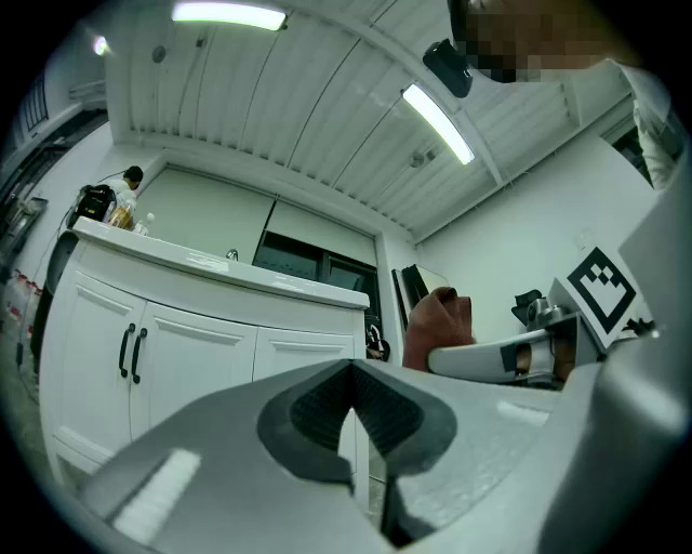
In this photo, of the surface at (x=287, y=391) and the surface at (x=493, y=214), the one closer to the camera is the surface at (x=287, y=391).
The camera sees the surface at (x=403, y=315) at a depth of 2.0 metres.
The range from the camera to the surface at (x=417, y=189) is 2.2 metres.
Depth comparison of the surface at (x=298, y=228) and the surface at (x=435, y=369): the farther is the surface at (x=298, y=228).
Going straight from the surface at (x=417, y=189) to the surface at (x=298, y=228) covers 1.9 metres.
